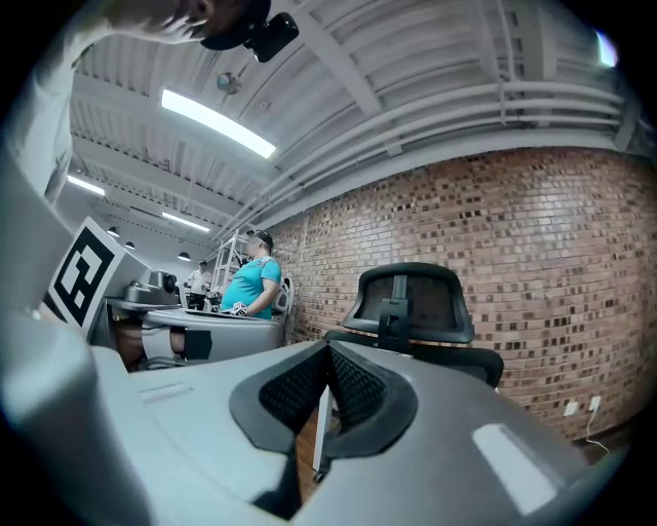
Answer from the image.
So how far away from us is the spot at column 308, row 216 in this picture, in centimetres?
213.8 cm or so.

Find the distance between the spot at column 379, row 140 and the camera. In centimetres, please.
About 117.9 cm.

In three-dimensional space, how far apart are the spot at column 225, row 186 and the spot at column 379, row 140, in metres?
Just about 2.959 m.

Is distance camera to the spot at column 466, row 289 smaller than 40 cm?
No.

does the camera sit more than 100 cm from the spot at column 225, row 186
Yes.

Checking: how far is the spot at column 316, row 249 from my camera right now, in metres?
1.836 m or so.

